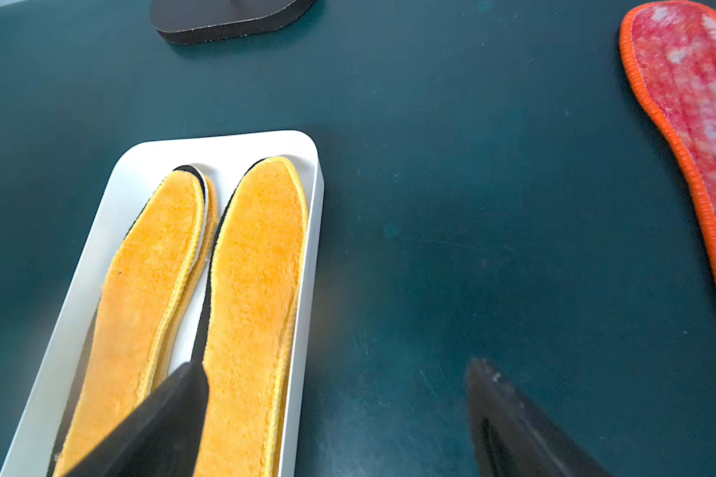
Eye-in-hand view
To be in line with the red white-speckled fabric insole seen at (x=702, y=77), the fingertips should slide 26.1cm to the right.
The forward offset of the red white-speckled fabric insole seen at (x=702, y=77) from the gripper's fingertips along the gripper's axis is 17.9cm.
